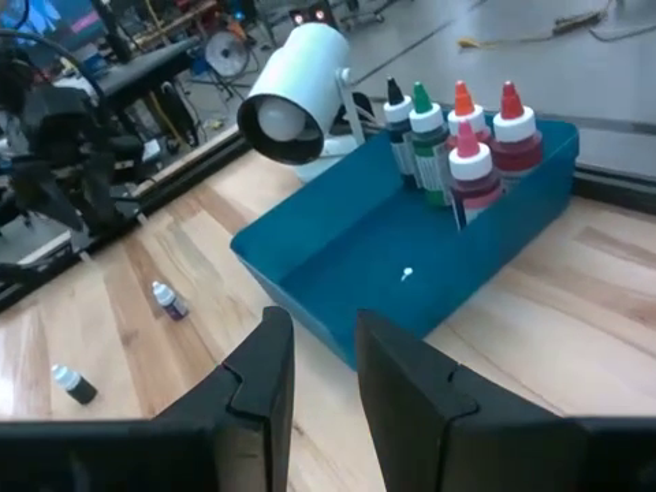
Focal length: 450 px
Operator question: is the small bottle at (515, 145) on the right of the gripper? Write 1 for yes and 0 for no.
1
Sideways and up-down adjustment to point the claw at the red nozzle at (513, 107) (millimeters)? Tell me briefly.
Shift 155 millimetres to the right and 40 millimetres up.
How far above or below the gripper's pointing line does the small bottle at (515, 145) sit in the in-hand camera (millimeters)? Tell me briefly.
You need 13 millimetres up.
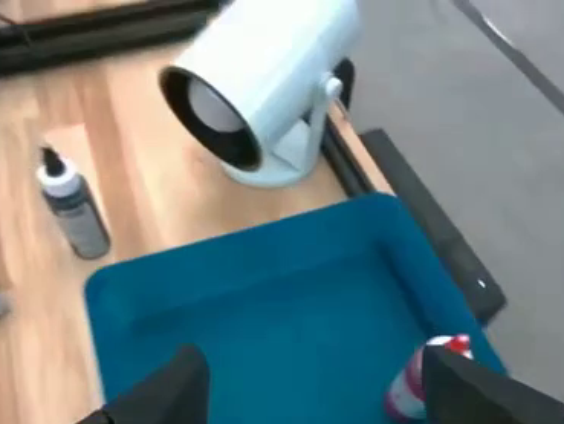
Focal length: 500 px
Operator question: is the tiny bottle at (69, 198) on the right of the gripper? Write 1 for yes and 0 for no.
0
